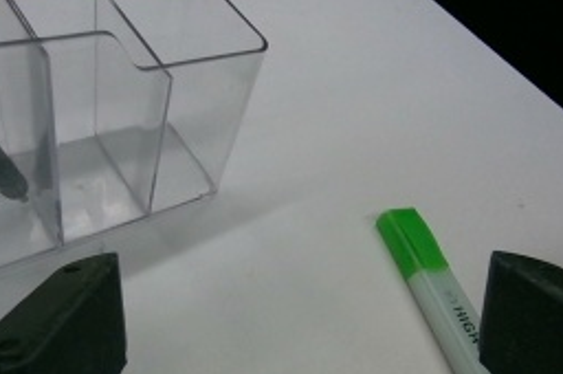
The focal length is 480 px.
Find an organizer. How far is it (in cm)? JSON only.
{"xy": [102, 73], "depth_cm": 14.4}
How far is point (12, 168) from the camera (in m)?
0.15
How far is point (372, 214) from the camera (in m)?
0.27
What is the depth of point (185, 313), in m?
0.20
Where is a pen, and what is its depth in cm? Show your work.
Location: (449, 313)
Opposite edges: (433, 331), (472, 310)
Apparent span = √((472 - 433)² + (331 - 310)²) = 44 px
Real span ≈ 2.2 cm
Depth = focal length × real span / apparent span = 480 × 2.2 / 44 = 24.0 cm
